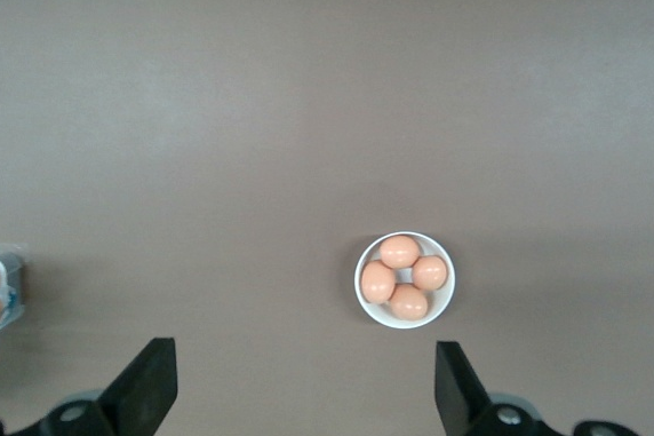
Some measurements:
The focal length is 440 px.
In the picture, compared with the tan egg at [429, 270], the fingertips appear lower.
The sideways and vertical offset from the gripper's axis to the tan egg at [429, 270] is 121 mm to the right and 78 mm down.
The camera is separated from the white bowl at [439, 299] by 540 mm.
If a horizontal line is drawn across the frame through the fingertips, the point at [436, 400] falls below it.
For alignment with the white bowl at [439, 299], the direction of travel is right.
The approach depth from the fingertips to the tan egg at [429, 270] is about 353 mm.
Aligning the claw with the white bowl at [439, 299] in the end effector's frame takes 137 mm to the right and 117 mm down.
